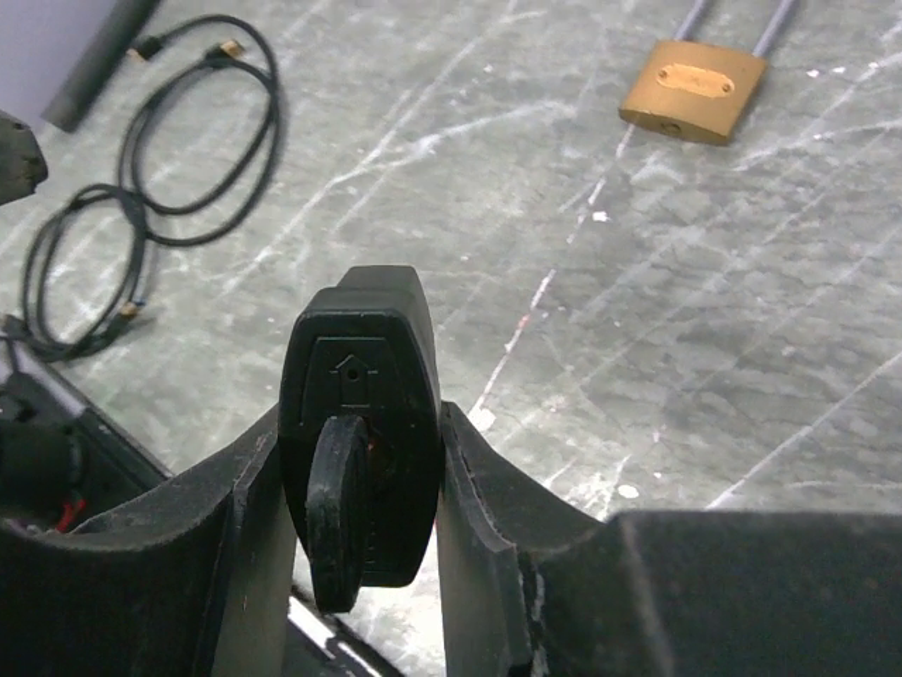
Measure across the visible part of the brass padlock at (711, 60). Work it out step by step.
Physical size ≈ 5.2 cm
Edge pixels: (669, 39), (757, 84)
Size in the image = √((757 − 669)² + (84 − 39)²) = 99 px
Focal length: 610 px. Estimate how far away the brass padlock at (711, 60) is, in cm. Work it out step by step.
Distance from the camera = focal length × physical size / size in the image = 610 × 5.2 / 99 = 32.0 cm
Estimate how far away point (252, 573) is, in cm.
9.1
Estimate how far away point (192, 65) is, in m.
0.486
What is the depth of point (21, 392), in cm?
46.1
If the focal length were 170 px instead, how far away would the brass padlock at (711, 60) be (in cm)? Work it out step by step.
Distance from the camera = focal length × physical size / size in the image = 170 × 5.2 / 99 = 8.9 cm
